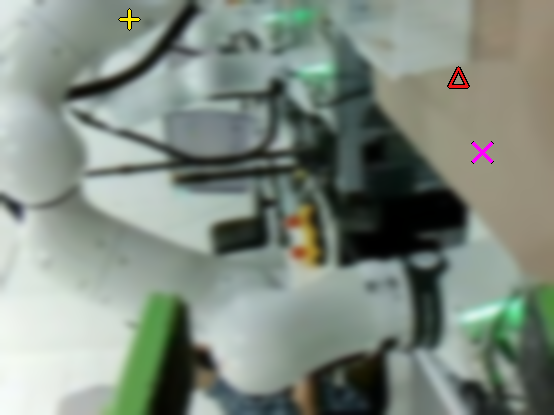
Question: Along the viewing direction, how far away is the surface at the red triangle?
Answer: ~68 centimetres.

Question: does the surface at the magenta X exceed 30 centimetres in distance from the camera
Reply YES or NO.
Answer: YES.

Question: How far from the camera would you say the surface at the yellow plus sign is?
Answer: ~80 centimetres.

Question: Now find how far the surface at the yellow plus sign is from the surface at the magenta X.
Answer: ~43 centimetres.

